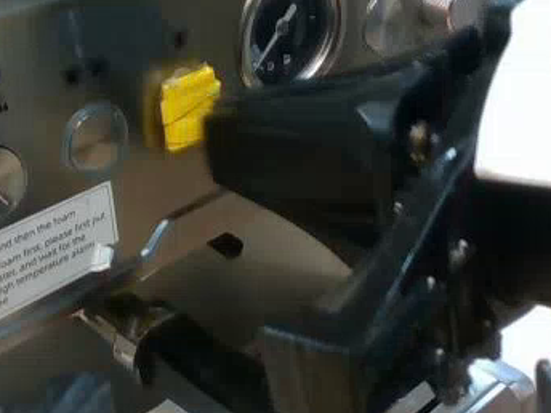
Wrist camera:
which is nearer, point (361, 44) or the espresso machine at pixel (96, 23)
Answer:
The espresso machine at pixel (96, 23) sits closer.
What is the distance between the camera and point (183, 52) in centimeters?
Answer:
Somewhere near 26.0 cm.
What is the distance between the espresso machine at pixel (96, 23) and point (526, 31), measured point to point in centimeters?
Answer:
It's about 10.3 cm.
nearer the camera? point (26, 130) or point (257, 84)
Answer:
Going with point (26, 130).
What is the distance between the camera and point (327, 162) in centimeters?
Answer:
Approximately 23.1 cm.
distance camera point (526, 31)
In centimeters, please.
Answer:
About 19.3 cm from the camera.
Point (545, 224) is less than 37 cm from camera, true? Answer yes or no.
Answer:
Yes
